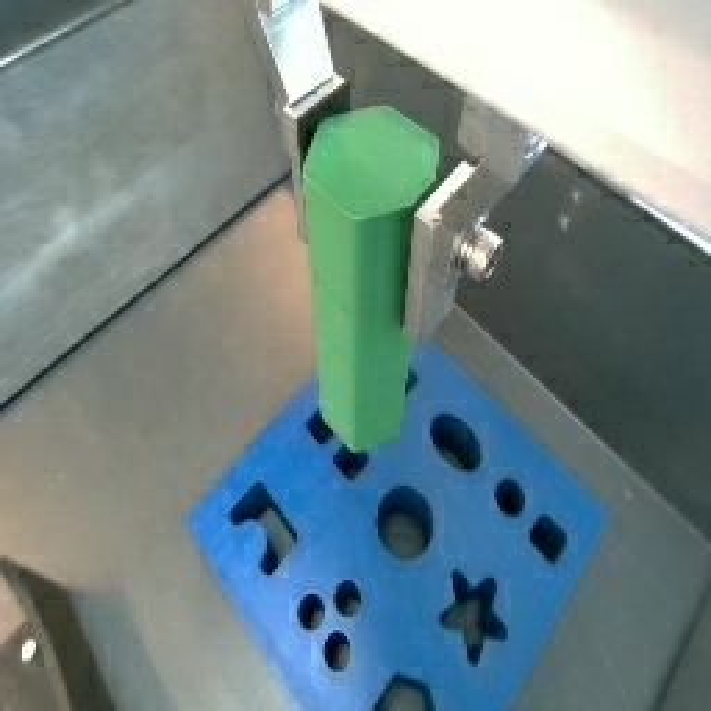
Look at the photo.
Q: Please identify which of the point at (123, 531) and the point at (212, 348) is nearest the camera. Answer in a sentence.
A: That's the point at (123, 531).
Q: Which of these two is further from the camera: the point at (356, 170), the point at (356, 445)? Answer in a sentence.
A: My answer is the point at (356, 445).
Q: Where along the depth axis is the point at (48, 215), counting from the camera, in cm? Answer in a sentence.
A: Its depth is about 48.2cm.
